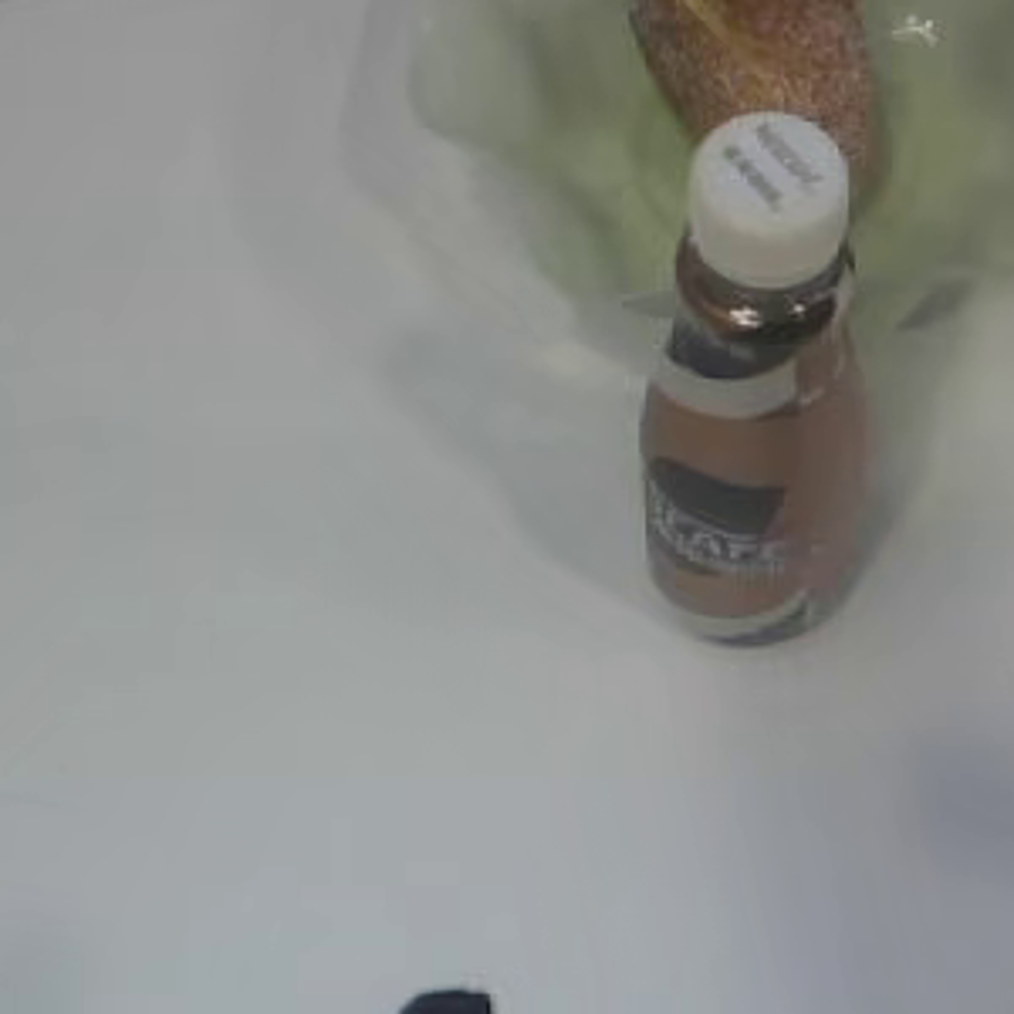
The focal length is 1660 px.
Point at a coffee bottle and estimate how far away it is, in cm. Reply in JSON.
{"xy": [755, 400], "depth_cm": 36.5}
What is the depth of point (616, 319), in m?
0.51
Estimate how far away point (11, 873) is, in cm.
43.5
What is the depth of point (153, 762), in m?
0.45
